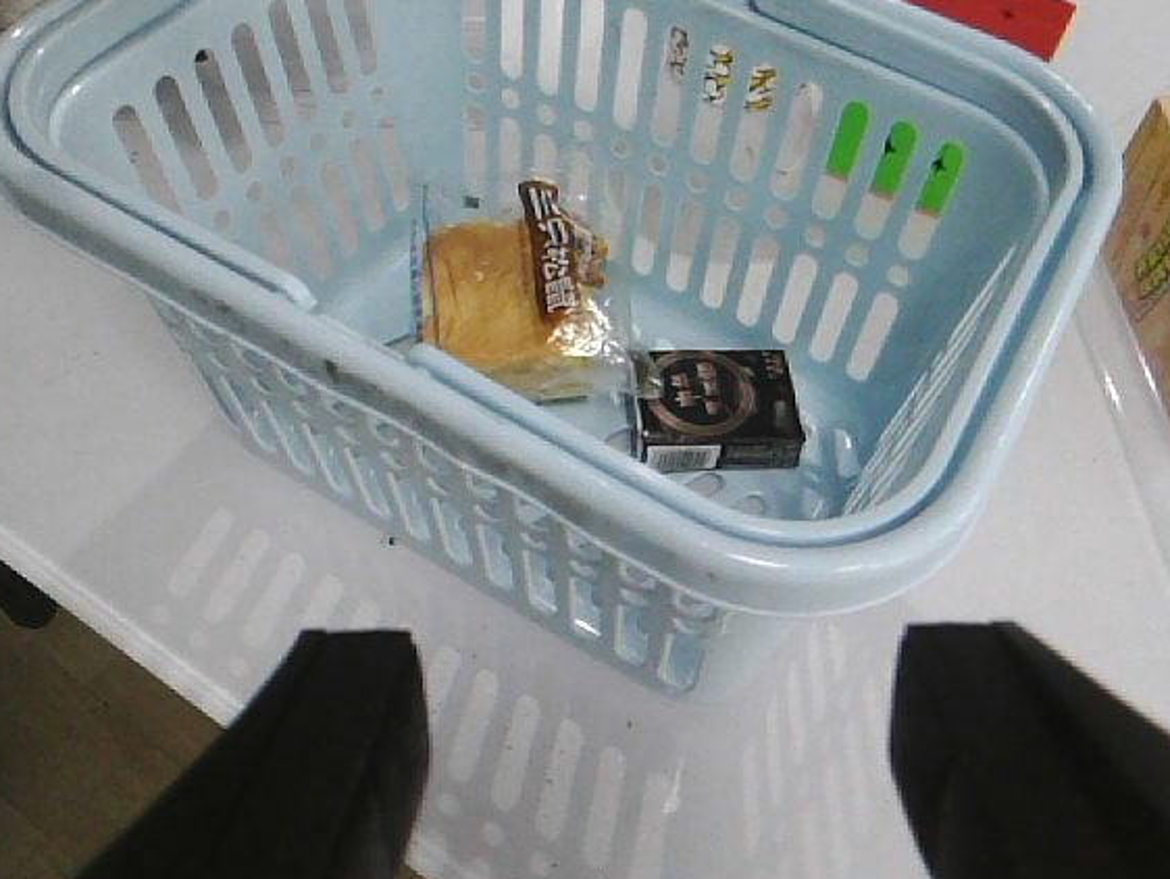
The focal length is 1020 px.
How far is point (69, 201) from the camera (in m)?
0.278
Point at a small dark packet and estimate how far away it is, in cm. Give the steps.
Position in the image: (719, 409)
Opposite edges: (636, 411), (796, 411)
Span in pixels = 796 - 636 = 160 px
Actual span ~ 7.0 cm
Depth = focal length * actual span / span in pixels = 1020 * 7.0 / 160 = 44.6 cm
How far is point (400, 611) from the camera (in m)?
0.415
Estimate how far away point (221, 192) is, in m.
0.389
